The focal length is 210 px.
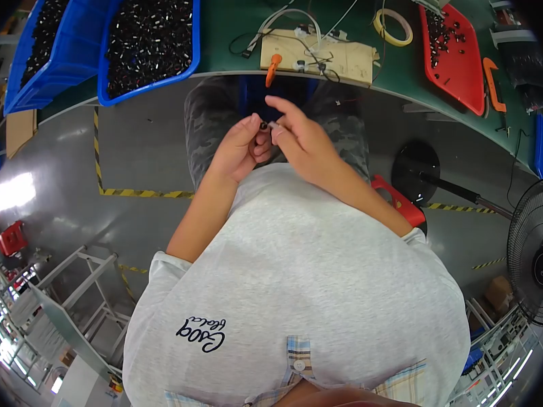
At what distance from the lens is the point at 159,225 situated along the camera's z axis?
1203 millimetres

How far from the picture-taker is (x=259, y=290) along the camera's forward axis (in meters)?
0.240

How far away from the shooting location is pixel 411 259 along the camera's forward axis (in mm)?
229

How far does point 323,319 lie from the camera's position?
0.190 meters

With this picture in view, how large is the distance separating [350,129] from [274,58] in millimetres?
293

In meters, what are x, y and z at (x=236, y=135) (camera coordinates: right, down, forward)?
(-0.058, -0.113, 0.331)

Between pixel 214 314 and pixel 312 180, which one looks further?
pixel 312 180

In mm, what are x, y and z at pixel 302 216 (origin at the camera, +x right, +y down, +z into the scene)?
(48, 21, 320)

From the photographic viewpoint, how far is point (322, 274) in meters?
0.235

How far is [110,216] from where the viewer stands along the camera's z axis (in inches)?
47.25

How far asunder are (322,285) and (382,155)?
3.734 ft

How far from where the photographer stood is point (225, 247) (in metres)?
0.332

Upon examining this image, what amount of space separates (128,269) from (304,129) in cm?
172.5

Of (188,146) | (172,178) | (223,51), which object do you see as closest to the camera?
(223,51)

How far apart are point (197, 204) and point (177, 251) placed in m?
0.104

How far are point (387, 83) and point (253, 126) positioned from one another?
1.091 ft

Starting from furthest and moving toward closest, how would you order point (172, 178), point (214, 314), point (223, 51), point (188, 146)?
point (172, 178) > point (188, 146) > point (223, 51) > point (214, 314)

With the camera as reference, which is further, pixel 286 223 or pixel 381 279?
pixel 286 223

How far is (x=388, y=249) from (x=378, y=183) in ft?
2.659

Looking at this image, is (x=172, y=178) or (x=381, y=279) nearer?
(x=381, y=279)

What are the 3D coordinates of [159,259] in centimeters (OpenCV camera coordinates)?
(-21.6, 10.9, 35.0)

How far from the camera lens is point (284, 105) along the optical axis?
27.9 cm

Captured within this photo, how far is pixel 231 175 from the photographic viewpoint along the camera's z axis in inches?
14.19
